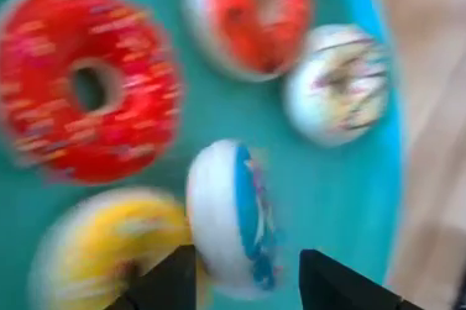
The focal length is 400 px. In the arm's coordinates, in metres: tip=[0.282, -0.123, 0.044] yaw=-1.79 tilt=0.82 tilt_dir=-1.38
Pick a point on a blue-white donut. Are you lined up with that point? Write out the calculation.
Blue-white donut: at (235, 220)
Where the gripper would land if it went straight down: (194, 251)
Error right in the picture ≈ -0.016 m (as if seen from straight overhead; perspective puts the point's pixel right of the landing spot)
Error up in the picture ≈ 0.014 m
Picture right, in the arm's axes = (cos(yaw), sin(yaw)) = (cos(-1.79), sin(-1.79)) = (-0.217, -0.976)
Picture up, in the arm's axes = (-sin(yaw), cos(yaw)) = (0.976, -0.217)
Move = error right · picture right + error up · picture up = -0.016 · (-0.217, -0.976) + 0.014 · (0.976, -0.217) = (0.017, 0.013) m
Goal = tip + move = (0.282, -0.123) + (0.017, 0.013) = (0.299, -0.110) m
Distance to move = √(0.017² + 0.013²) = 0.021 m
Lined up (within 0.02 m)? 0.021 ≥ 0.02, so no
